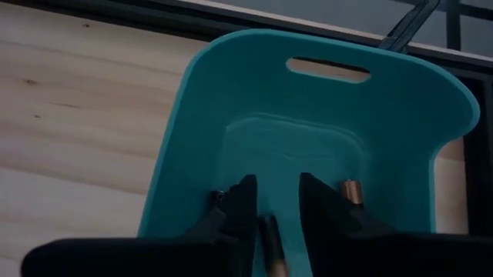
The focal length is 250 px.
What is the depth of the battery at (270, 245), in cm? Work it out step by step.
Real span ≈ 1.2 cm
Opposite edges: (263, 247), (281, 244)
Span in the image = √((281 − 263)² + (247 − 244)²) = 18 px
Distance = focal length × real span / span in the image = 250 × 1.2 / 18 = 16.7 cm
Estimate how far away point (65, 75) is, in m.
0.195
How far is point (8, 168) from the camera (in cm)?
17.6
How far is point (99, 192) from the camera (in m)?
0.175
